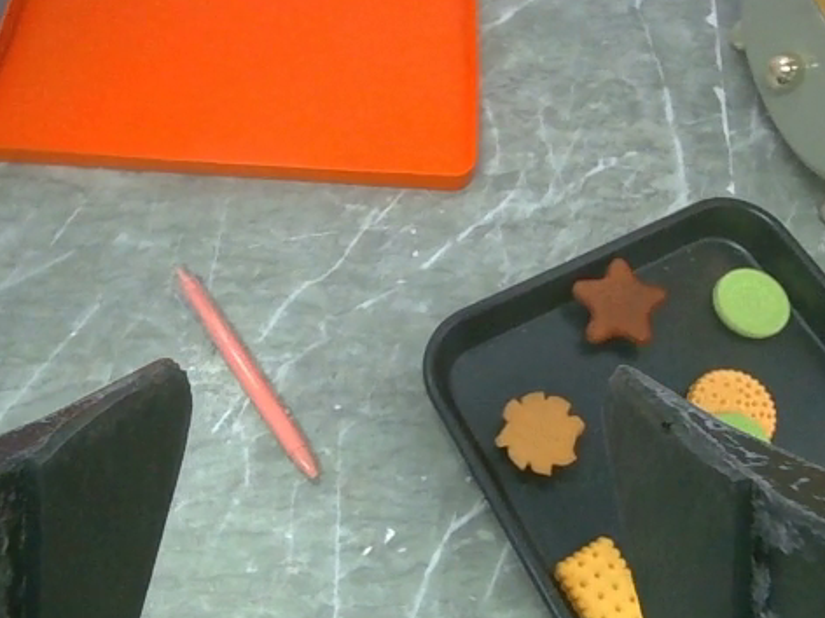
### From the viewpoint of someone facing the lens, which side is the green round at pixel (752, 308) on when compared to the star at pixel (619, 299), right or left?
left

### If the camera panned left, would the green round's distance from the centre of the view grow?
yes

### Would it be wrong to call the baking tray at pixel (201, 54) the larger one compared with the green round?
no

### Which one would leave less free room on a small plate if set down on it, the green round or the baking tray at pixel (201, 54)?
the baking tray

